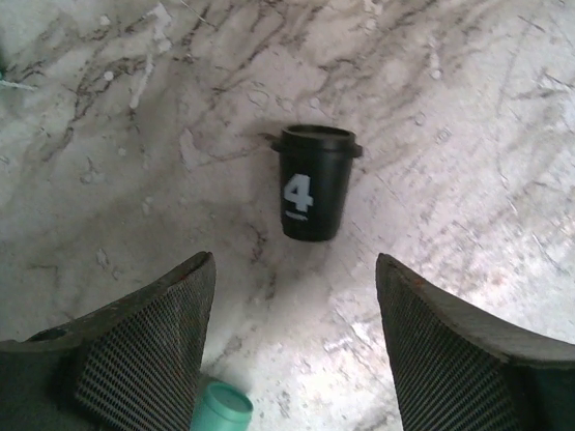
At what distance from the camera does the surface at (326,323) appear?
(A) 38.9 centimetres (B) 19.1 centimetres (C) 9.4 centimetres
B

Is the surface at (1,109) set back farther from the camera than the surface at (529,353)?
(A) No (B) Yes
B

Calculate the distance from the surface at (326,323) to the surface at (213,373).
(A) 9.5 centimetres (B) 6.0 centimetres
B

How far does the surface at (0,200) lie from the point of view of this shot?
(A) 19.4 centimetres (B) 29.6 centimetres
A

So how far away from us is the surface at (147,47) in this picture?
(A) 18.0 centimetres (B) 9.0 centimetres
A

